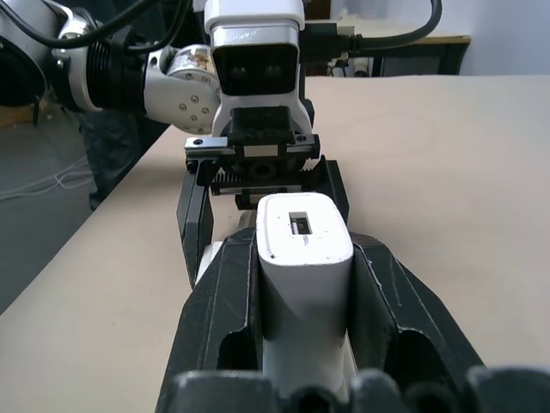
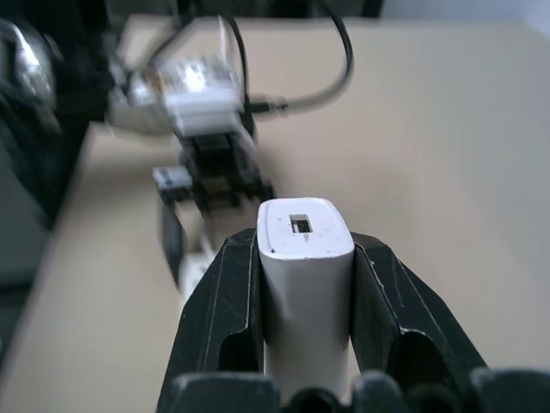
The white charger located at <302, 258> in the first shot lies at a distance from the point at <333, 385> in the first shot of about 3.9 cm.
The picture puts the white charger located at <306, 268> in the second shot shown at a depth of 7.2 cm.
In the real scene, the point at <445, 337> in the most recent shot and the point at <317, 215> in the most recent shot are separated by 4.0 cm, point to point.
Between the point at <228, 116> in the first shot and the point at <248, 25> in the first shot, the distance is 5.5 cm.
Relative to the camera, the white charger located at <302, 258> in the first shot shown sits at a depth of 7.4 cm.
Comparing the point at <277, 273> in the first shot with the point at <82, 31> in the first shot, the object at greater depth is the point at <82, 31> in the first shot.
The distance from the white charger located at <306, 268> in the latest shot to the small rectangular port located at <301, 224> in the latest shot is 1.6 cm.
